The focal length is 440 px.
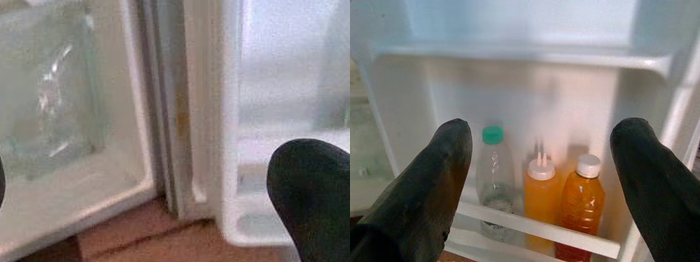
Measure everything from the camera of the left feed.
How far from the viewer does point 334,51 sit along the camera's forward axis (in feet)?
1.244

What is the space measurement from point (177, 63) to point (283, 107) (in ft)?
0.341

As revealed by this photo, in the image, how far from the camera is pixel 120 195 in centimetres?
52.3

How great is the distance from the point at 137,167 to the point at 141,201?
0.141ft

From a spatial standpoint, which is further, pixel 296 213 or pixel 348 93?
pixel 348 93

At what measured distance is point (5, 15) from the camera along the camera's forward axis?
41.1 cm

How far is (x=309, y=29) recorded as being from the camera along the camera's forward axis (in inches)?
14.44

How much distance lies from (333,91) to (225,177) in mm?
124

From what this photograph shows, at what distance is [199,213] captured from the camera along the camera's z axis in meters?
0.499

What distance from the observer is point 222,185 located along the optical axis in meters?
0.373

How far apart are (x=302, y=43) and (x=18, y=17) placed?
26.6 cm

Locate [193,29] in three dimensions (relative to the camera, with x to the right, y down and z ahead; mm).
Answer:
(13, -76, 338)

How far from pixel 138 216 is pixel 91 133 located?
12.1cm

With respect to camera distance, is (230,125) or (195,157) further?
(195,157)

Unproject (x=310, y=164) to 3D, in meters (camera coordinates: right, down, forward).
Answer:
(0.026, 0.007, 0.092)

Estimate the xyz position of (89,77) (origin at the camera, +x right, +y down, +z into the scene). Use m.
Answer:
(-0.102, -0.063, 0.511)

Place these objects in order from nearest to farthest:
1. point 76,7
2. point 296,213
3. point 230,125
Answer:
point 296,213
point 230,125
point 76,7

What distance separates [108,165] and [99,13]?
0.200 m

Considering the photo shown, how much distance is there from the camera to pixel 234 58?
30.3 cm

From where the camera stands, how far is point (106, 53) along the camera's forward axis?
46.6cm

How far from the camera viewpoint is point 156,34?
0.371 m

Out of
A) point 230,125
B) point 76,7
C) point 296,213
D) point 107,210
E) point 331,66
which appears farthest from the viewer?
point 107,210

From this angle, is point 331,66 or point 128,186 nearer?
point 331,66
